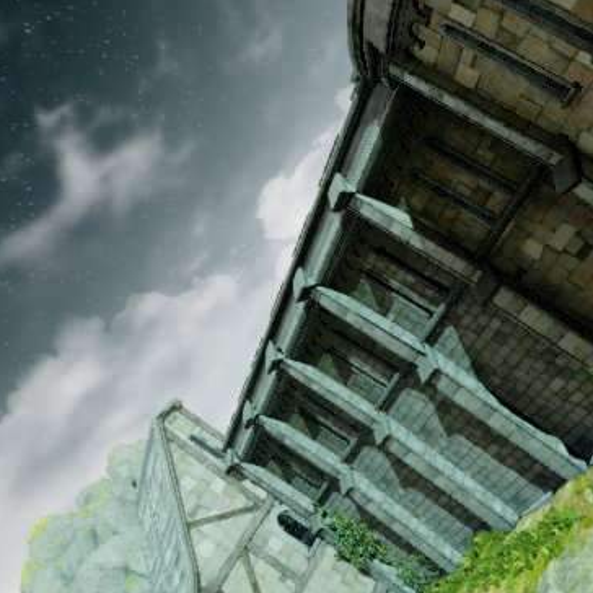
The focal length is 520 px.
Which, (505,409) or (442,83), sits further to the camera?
(505,409)

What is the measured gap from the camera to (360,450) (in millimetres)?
19777

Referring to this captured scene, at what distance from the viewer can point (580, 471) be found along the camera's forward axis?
1376 centimetres

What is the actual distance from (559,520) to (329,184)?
10.5 m

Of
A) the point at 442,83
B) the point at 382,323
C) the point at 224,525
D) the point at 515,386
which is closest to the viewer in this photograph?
the point at 442,83

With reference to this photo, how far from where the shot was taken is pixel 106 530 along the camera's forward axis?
38091 millimetres

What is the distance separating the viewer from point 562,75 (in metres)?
7.52

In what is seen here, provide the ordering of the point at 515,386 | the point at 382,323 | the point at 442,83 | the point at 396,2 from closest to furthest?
the point at 396,2, the point at 442,83, the point at 515,386, the point at 382,323

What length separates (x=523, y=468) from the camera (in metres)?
15.6

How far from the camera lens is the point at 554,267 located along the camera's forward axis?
1179cm

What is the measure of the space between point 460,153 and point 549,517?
9856 millimetres

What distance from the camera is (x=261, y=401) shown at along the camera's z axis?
21.0m

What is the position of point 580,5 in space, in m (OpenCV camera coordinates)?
(4.15, -4.26, 6.59)

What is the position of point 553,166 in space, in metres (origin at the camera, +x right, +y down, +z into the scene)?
(5.02, -2.53, 9.27)

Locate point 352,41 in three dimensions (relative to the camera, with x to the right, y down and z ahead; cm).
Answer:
(110, -495, 951)

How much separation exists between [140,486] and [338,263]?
18.9 meters

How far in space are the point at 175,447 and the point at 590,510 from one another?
56.1 ft

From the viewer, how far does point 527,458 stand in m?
15.3

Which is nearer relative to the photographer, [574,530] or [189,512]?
[574,530]

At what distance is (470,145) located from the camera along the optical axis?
1141 centimetres

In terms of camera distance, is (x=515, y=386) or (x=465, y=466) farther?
(x=465, y=466)

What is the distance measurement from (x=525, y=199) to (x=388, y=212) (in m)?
3.46

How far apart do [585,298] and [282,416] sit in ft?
41.8
